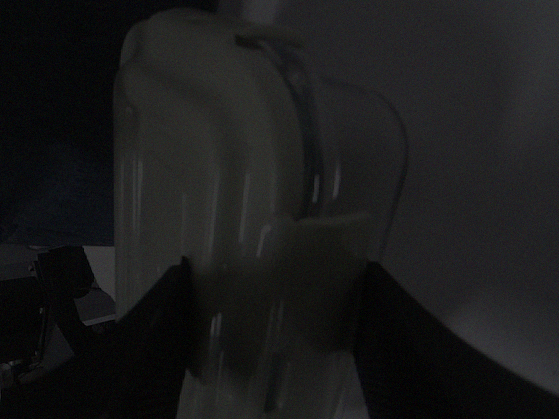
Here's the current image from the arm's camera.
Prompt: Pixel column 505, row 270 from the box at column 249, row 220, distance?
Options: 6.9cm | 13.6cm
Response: 6.9cm

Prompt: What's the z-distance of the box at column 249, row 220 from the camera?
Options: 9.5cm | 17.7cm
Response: 9.5cm

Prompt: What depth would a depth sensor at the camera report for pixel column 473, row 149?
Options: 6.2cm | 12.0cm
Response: 12.0cm

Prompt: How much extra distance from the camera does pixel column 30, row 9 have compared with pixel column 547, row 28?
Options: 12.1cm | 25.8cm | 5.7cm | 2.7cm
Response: 5.7cm

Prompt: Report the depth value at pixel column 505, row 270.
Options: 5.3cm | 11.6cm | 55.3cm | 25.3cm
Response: 11.6cm

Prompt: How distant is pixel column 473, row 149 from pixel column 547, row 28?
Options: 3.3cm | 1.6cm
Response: 3.3cm

